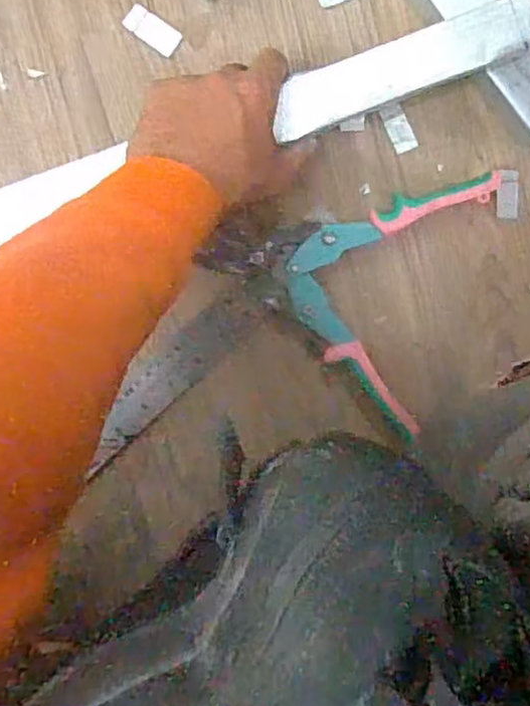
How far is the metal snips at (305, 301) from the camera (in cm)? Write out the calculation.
Edge pixels: (202, 250), (415, 437)
Real size ≈ 21.6 cm
Apparent size = √((415 − 202)² + (437 − 250)²) = 283 px
Focal length ≈ 680 px
Distance = focal length × real size ÷ apparent size = 680 × 21.6 ÷ 283 = 51.9 cm
